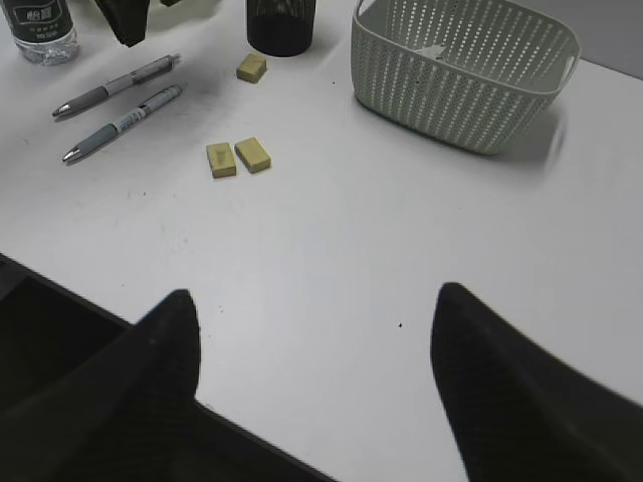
- Which lateral side of the fingertips, as seen in the photo, is the yellow-brown eraser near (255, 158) on?
= left
- Left or right: which lateral move takes the gripper toward the basket near (465, 72)?
= right
- Picture-wise, is the basket near (465, 72) up or down from the yellow-brown eraser?
= up
